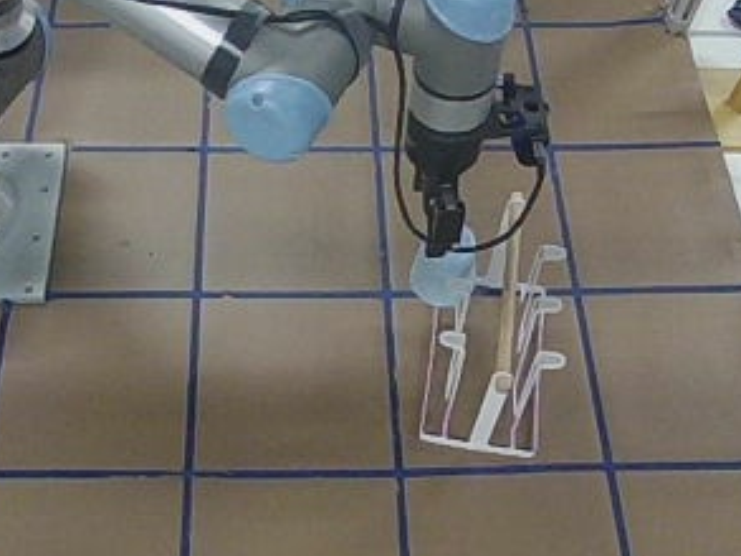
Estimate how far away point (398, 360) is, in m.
1.135
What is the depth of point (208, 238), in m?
1.223
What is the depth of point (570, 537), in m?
1.024
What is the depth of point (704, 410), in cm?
109.0
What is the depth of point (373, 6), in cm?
76.8
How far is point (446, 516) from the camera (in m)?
1.034
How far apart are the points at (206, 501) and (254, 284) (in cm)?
29.3
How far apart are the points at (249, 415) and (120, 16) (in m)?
0.513
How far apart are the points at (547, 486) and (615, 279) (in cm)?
30.4
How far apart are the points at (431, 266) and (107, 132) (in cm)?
53.8
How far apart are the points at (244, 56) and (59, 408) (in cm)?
54.5
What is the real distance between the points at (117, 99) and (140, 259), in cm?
28.3
